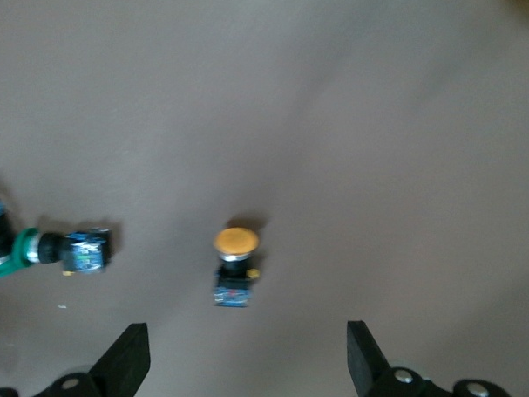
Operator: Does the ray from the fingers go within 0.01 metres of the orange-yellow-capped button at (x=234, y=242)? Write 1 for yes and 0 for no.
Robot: 0
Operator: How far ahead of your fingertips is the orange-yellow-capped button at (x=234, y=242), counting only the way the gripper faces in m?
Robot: 0.156 metres
